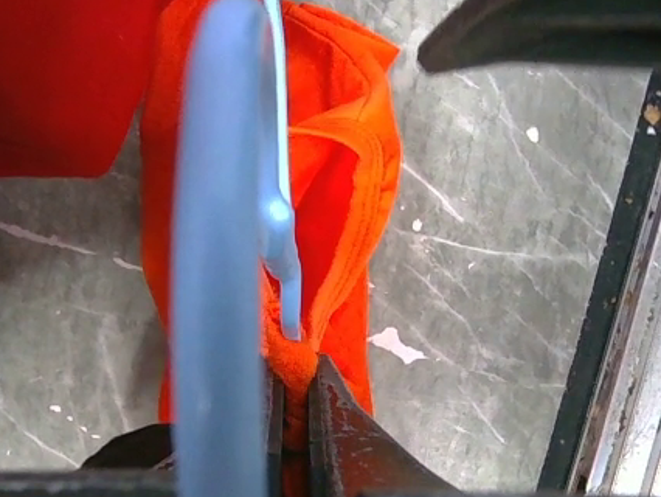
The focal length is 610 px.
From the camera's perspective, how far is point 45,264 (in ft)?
1.248

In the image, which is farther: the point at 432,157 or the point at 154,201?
the point at 432,157

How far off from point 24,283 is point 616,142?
417 millimetres

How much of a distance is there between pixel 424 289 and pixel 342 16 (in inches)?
7.32

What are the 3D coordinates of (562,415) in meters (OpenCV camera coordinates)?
(0.163, 0.118, 0.426)

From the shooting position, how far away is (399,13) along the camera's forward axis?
0.432 metres

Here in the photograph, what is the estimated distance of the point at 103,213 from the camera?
38.9cm

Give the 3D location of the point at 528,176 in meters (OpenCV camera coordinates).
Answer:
(0.138, -0.050, 0.434)

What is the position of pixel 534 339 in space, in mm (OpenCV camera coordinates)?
(141, 63, 423)

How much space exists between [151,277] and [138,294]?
0.015 meters

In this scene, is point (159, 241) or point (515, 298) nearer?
point (159, 241)

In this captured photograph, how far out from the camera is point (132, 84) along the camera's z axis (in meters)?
0.219

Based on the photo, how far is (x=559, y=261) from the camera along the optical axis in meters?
0.431

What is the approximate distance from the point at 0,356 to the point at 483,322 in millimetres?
317

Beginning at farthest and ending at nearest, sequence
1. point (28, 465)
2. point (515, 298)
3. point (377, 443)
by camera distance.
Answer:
point (515, 298), point (28, 465), point (377, 443)

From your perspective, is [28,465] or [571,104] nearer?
[28,465]

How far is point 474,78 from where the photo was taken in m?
0.435

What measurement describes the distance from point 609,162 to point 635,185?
0.036 m

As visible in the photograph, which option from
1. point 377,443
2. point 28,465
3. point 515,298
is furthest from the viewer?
point 515,298

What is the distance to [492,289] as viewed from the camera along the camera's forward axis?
0.422 m

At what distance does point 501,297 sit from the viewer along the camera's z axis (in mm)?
422

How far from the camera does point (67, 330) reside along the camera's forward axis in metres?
0.378

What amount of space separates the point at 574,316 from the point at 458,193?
0.391ft
